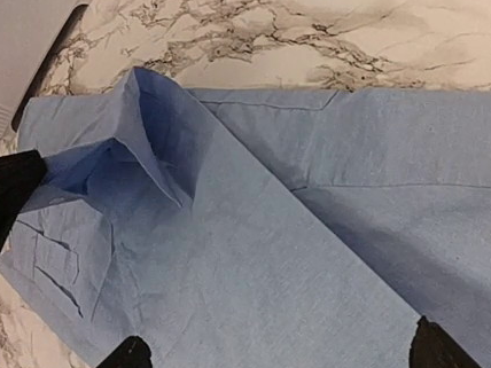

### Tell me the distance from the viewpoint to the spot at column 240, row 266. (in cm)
24.0 centimetres

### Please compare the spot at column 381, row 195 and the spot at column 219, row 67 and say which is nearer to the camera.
the spot at column 381, row 195

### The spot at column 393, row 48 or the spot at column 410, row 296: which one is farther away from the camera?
the spot at column 393, row 48

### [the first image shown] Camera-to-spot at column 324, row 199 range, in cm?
22.7 centimetres

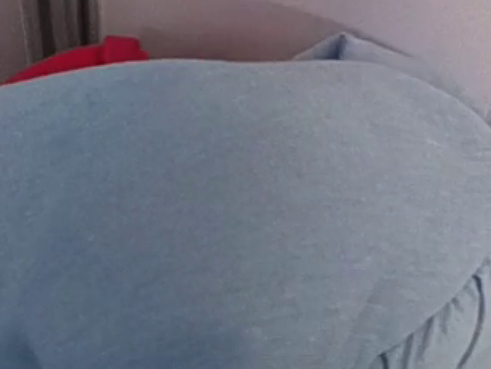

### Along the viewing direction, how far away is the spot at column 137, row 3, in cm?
27.5 centimetres

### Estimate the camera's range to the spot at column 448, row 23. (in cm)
22.2 centimetres

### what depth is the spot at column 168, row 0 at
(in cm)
26.8 centimetres

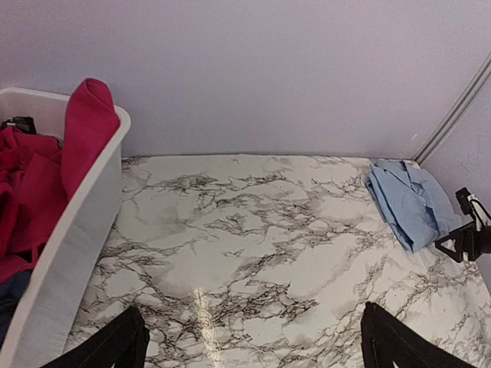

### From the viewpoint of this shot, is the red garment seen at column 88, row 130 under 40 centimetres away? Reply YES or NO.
YES

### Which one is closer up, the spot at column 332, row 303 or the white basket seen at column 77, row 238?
the white basket seen at column 77, row 238

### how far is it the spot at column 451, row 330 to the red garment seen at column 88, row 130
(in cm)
72.3 centimetres

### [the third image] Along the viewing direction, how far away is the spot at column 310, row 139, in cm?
56.0 centimetres

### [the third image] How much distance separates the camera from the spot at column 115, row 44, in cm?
28.9 centimetres

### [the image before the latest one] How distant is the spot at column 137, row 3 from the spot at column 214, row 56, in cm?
5.1 centimetres

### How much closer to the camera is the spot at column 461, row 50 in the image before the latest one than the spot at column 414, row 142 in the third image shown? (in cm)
45.5 centimetres

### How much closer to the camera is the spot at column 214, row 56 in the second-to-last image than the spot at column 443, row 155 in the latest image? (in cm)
38.9 centimetres

